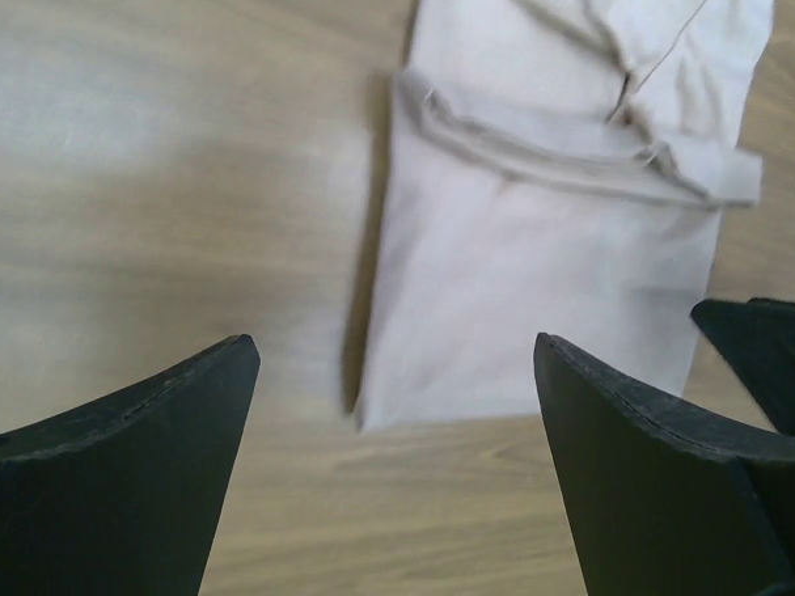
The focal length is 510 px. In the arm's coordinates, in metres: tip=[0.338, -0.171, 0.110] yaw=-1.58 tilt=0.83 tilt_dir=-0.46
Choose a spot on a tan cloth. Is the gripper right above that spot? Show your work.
Tan cloth: at (535, 219)
Spot straight below the gripper: (313, 294)
Gap right in the image: about 0.124 m
Gap up in the image: about 0.032 m
Image right, in the arm's axes = (cos(yaw), sin(yaw)) = (cos(-1.58), sin(-1.58)) = (-0.009, -1.000)
Image up, in the arm's axes = (-sin(yaw), cos(yaw)) = (1.000, -0.009)
Move = gap right * image right + gap up * image up = 0.124 * (-0.009, -1.000) + 0.032 * (1.000, -0.009) = (0.031, -0.124) m
Goal = tip + move = (0.338, -0.171) + (0.031, -0.124) = (0.369, -0.295) m
Length of the move = sqrt(0.031^2 + (-0.124)^2) = 0.128 m
Lined up (within 0.02 m)? 0.128 >= 0.02, so no
